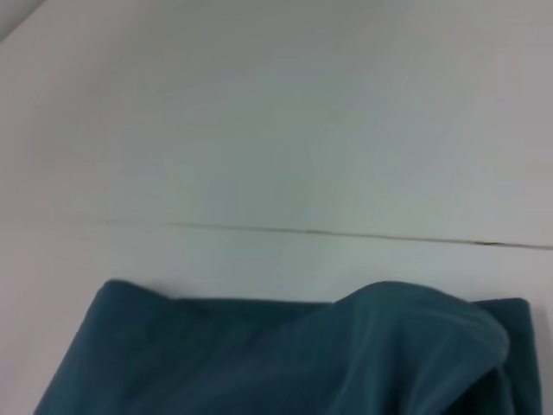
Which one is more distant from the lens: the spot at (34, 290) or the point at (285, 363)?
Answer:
spot at (34, 290)
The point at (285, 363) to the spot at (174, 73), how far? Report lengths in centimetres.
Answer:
39.9
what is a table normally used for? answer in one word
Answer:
support
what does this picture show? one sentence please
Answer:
a piece of dark teal fabric lies bunched up on a plain white surface.
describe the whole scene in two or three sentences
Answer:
a dark teal cloth with soft folds sits at the bottom of the view, partly cut off by the edge of the photo. it rests on a smooth white surface with a thin dark seam running across it behind the cloth. the rest of the surface is empty.
